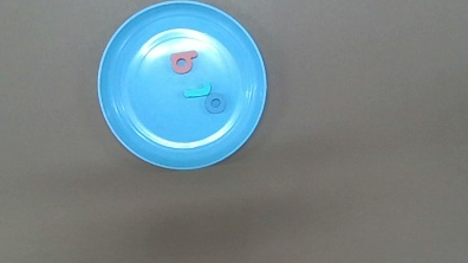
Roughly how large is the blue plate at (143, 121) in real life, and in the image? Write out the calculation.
Physical span ≈ 19.6 cm
Edge pixels: (182, 1), (182, 170)
Span in pixels = 170 - 1 = 169 px
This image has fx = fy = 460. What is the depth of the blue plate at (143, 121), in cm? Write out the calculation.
Distance from the camera = focal length × physical span / span in pixels = 460 × 19.6 / 169 = 53.3 cm
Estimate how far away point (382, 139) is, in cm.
57.9
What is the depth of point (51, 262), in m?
0.593
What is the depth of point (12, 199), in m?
0.577
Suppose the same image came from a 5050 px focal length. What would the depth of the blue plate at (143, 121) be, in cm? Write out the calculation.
Distance from the camera = focal length × physical span / span in pixels = 5050 × 19.6 / 169 = 585.7 cm
